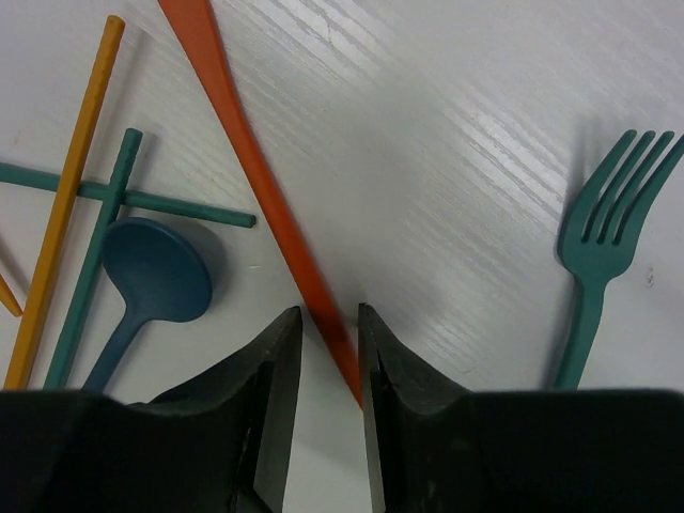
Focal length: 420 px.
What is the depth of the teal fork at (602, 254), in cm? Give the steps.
True size ≈ 2.3 cm
Edge pixels: (559, 235), (628, 266)
Size in the image = √((628 − 559)² + (266 − 235)²) = 76 px
Distance = focal length × true size ÷ size in the image = 420 × 2.3 ÷ 76 = 12.7 cm
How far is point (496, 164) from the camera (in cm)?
12.6
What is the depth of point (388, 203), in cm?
13.3
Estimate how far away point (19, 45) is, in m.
0.13
